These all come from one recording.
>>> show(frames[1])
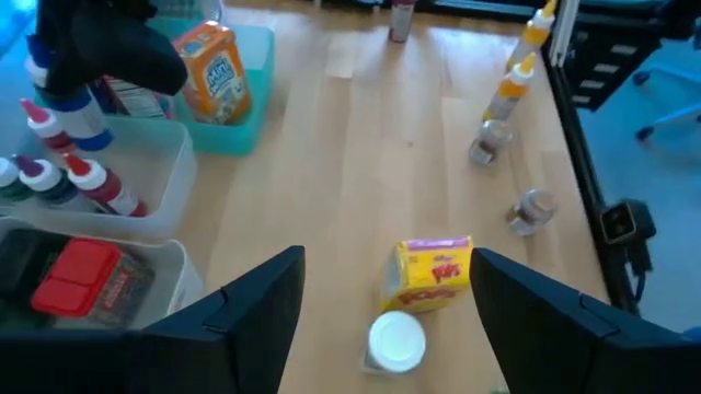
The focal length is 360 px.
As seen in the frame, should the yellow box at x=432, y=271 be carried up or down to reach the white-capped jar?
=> down
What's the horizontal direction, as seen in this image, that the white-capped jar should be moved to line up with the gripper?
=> left
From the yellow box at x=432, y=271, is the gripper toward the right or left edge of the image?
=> left
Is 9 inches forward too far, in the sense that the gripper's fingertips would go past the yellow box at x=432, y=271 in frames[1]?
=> Yes
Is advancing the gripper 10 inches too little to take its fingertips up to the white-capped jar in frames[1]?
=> No
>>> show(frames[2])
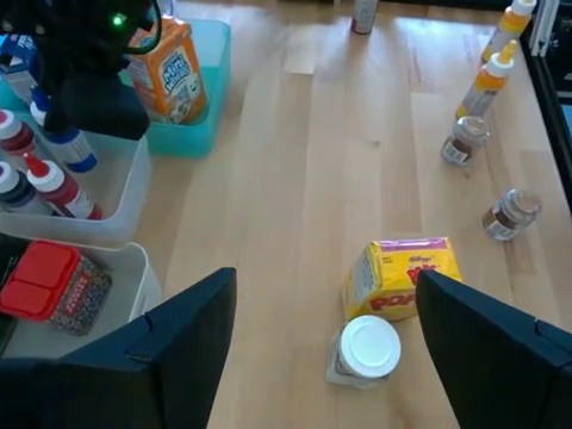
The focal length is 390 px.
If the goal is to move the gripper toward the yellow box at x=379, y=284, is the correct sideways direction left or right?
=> right
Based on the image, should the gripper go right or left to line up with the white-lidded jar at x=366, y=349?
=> right
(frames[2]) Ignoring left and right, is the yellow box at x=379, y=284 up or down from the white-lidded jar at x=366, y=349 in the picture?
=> up
